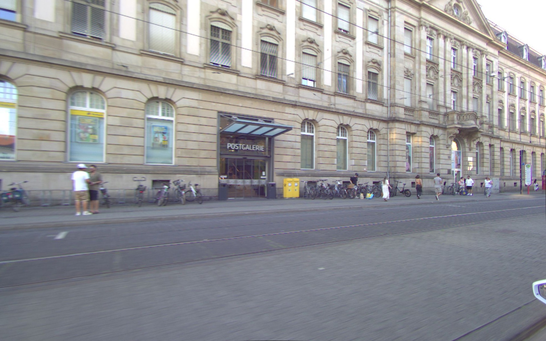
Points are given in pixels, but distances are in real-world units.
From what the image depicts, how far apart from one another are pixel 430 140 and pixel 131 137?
85.7 feet

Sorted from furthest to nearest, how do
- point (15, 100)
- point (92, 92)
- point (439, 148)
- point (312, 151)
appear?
point (439, 148)
point (312, 151)
point (92, 92)
point (15, 100)

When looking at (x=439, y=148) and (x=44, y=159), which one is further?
(x=439, y=148)

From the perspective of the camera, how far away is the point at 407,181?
80.6 feet

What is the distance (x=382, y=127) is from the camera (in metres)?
24.4

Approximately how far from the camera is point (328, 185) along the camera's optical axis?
20.8 metres

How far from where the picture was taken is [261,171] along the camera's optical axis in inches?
731

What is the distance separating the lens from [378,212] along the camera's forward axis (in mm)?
11310

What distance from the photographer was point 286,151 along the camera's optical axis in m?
19.3

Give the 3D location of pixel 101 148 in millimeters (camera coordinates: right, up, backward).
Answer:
(-8901, 1201, -14328)

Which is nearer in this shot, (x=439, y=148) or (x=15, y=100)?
(x=15, y=100)

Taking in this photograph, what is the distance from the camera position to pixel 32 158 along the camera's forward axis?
12.5 m

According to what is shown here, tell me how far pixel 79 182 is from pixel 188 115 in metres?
7.29

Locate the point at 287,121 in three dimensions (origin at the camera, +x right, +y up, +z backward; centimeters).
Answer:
(85, 340, -1929)

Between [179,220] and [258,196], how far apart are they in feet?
32.0

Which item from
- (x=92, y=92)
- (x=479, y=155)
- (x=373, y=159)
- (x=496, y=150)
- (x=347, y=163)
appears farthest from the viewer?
(x=496, y=150)

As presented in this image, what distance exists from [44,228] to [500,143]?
4534 centimetres

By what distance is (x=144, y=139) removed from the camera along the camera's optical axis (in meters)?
15.3

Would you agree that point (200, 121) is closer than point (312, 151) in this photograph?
Yes

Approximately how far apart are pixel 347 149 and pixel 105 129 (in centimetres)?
1668

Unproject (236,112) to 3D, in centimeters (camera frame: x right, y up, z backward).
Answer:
(-241, 361, -1744)

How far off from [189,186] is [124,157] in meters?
3.51

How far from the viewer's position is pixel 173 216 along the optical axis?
9361mm
